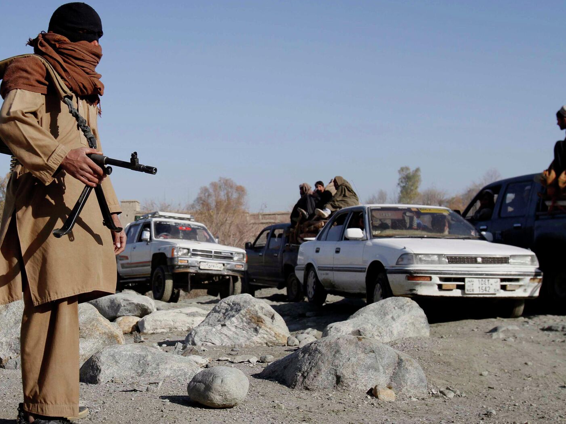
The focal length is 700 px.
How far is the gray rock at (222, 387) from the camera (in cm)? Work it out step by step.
Endpoints: (187, 386), (249, 386)
Physical size ≈ 35.1 cm
Apparent size = 249 - 187 = 62 px
Distance from the camera = focal length × physical size / apparent size = 700 × 35.1 / 62 = 396.3 cm
